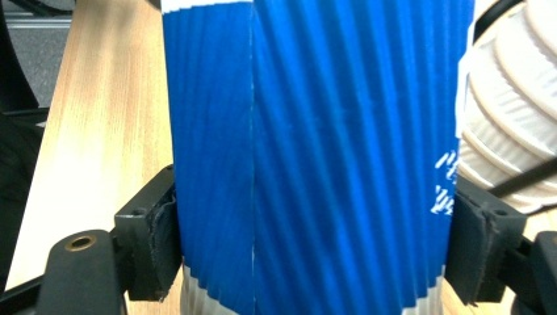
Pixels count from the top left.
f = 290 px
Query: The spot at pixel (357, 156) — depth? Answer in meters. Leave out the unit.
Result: 0.051
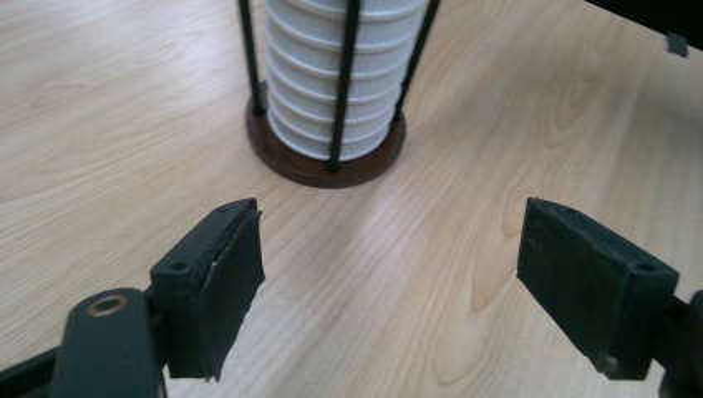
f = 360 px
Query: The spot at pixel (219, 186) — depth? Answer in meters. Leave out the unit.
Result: 0.207
